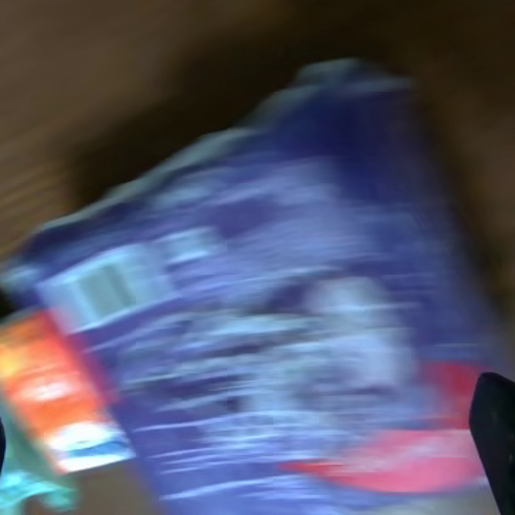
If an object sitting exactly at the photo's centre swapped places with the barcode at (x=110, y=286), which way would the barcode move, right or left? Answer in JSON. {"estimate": "right"}
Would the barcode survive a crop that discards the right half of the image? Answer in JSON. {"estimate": "yes"}
